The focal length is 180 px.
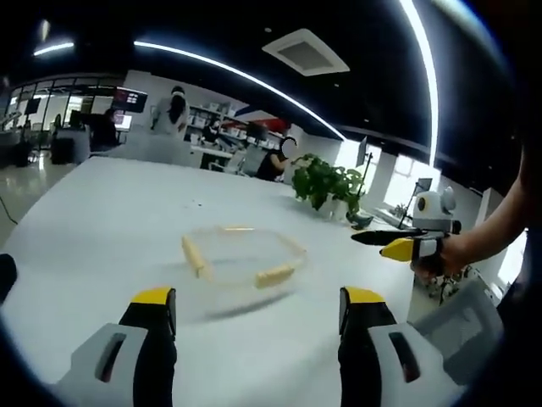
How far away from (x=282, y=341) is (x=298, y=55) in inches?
121.10

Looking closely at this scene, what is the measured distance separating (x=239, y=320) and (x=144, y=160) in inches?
41.76

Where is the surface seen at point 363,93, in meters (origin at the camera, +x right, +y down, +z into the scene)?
(1.976, -2.233, 2.673)

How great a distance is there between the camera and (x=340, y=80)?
2.596 meters

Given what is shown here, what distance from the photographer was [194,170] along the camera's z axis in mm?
974

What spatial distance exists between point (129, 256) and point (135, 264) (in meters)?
0.023

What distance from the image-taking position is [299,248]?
302 millimetres

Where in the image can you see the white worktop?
[102, 212]

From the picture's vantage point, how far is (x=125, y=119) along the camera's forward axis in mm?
2114

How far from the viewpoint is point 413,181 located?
4.166 m

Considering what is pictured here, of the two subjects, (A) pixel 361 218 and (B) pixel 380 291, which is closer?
(B) pixel 380 291

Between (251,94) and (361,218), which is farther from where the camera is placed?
(251,94)

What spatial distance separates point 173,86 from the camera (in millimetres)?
4086

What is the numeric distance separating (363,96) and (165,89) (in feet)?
17.571

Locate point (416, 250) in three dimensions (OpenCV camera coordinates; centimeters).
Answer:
(19.2, 5.7, 16.1)

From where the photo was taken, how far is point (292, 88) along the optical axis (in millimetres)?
3686

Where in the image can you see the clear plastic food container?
[241, 255]

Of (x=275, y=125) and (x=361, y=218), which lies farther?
(x=275, y=125)

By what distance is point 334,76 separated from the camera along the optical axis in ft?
8.304

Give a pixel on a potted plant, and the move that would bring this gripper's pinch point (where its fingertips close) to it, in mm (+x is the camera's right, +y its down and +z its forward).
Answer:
(327, 180), offset (280, -163, 638)
